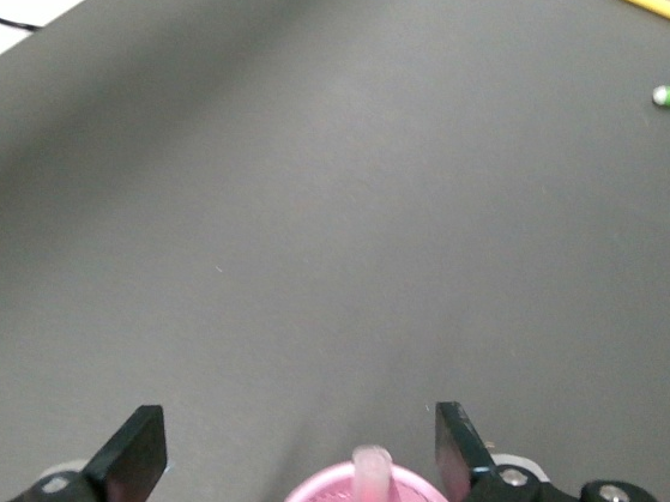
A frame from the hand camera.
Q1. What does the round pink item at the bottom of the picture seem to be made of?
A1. It seems to be made of plastic.

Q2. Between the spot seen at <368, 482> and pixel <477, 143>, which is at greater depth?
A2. pixel <477, 143>

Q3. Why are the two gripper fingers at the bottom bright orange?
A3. They aren't bright orange; the gripper fingers are mostly black.

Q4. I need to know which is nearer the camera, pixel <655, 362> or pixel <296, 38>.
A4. pixel <655, 362>

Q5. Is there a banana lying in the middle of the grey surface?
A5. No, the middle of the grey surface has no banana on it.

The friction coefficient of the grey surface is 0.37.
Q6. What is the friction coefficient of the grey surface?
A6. It is 0.37.

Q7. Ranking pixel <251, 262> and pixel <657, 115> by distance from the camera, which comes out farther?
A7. pixel <657, 115>

